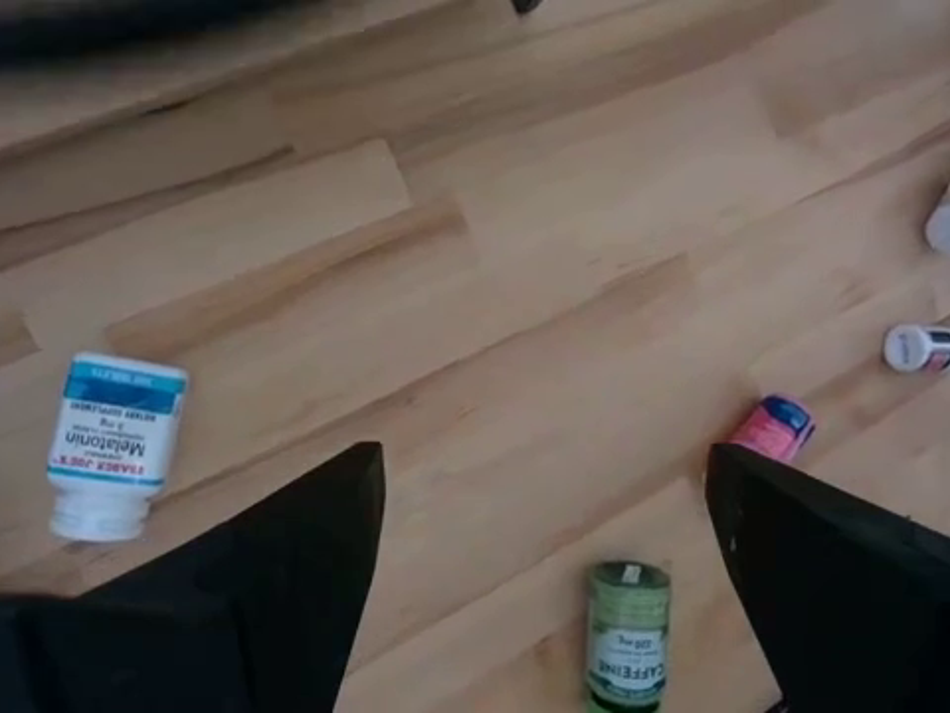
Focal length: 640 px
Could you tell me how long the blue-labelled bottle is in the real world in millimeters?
83
